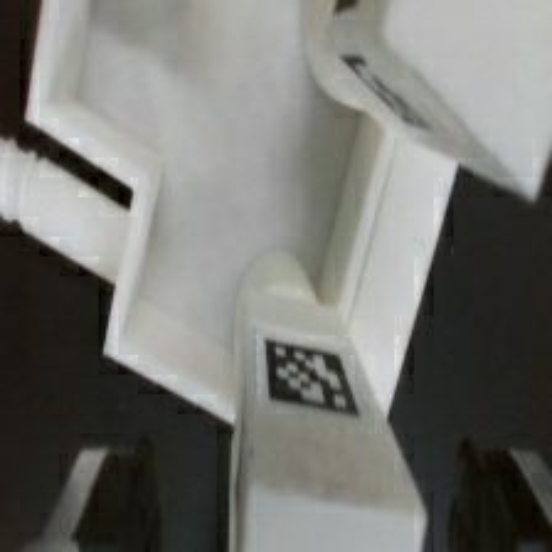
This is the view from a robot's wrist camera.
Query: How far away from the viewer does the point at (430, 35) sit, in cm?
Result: 6.0 cm
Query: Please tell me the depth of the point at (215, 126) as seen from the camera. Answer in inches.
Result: 5.6 in
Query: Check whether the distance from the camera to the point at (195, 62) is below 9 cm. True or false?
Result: False
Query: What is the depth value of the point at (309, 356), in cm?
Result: 10.1 cm
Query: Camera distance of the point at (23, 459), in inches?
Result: 6.1 in
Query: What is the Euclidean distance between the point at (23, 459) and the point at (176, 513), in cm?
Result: 6.1 cm
